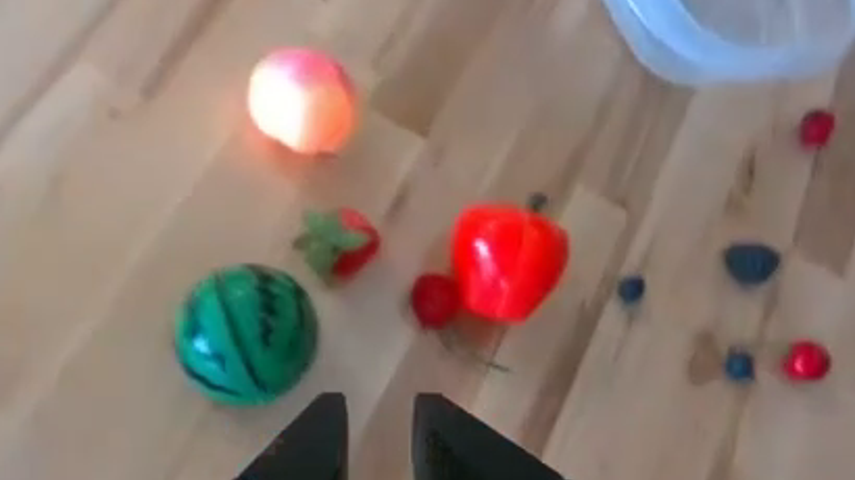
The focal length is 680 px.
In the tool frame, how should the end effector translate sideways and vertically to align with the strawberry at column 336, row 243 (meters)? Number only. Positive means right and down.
[-0.008, 0.024]
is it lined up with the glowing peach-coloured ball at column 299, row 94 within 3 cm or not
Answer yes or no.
No.
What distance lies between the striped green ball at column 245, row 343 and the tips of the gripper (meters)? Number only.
0.165
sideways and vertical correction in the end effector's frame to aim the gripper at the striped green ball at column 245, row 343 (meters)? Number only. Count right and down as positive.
[-0.045, 0.048]
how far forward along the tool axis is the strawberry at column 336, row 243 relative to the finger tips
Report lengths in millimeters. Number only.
215
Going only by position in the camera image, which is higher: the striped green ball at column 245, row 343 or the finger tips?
The striped green ball at column 245, row 343.
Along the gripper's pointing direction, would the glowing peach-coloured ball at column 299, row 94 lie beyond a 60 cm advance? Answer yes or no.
No.
